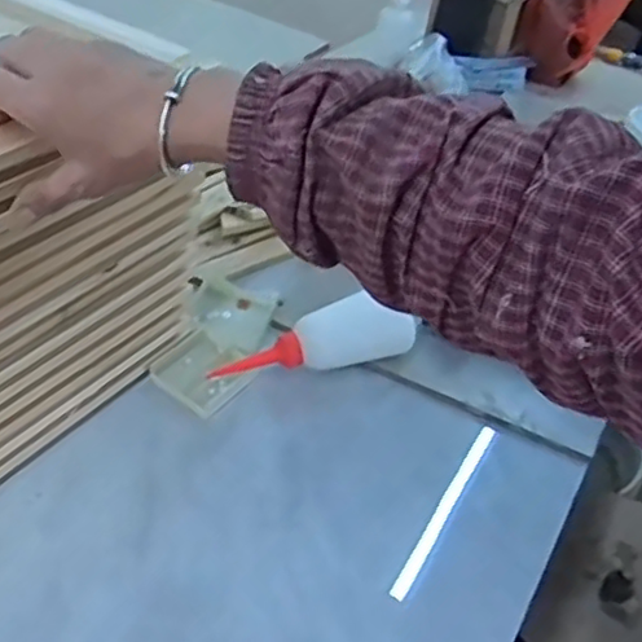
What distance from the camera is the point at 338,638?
0.520 m

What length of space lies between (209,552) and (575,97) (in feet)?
3.107

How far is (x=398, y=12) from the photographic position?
111.0 cm

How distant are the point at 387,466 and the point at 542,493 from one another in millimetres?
120

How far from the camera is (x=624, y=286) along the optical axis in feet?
0.891

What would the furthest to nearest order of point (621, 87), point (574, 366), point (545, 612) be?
point (621, 87)
point (545, 612)
point (574, 366)

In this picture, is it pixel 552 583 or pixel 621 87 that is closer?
pixel 552 583

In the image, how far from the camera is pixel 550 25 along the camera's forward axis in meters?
1.118

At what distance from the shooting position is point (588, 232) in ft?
0.966

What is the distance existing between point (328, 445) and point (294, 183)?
13.47 inches

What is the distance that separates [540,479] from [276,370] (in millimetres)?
227

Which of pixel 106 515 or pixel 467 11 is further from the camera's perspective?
pixel 467 11

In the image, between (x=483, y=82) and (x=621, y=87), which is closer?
(x=483, y=82)

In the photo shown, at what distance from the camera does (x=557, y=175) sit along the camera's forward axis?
0.970 ft

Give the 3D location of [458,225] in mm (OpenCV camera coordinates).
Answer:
(56, -39, 314)

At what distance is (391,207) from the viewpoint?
12.89 inches

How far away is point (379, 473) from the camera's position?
2.078 feet

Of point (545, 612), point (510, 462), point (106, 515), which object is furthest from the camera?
point (545, 612)

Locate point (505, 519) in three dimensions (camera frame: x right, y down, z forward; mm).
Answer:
(137, 147, 598)

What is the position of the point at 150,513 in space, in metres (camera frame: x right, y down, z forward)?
(-0.123, 0.137, 0.562)

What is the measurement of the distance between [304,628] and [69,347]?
247mm

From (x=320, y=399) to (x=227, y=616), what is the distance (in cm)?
20.7

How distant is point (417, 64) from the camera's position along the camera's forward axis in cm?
109.7
